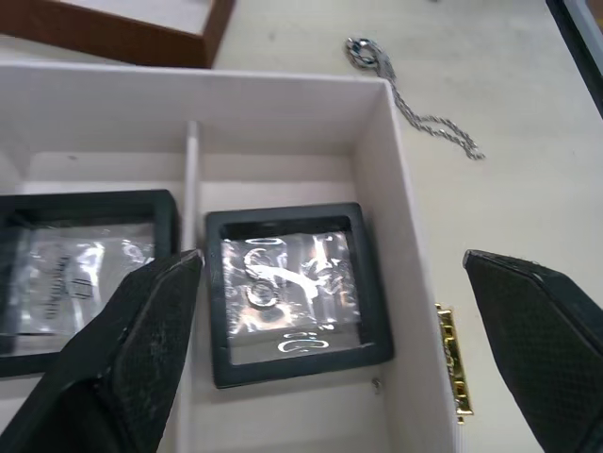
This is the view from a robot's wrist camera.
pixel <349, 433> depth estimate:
14.8 cm
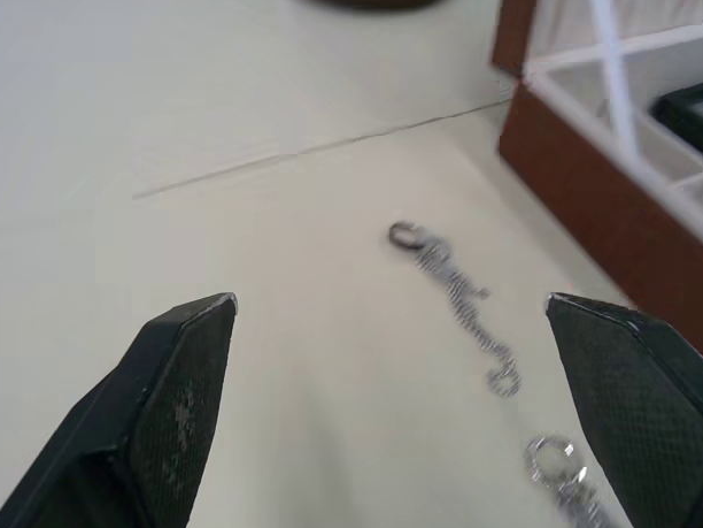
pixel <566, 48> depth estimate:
28.7 cm
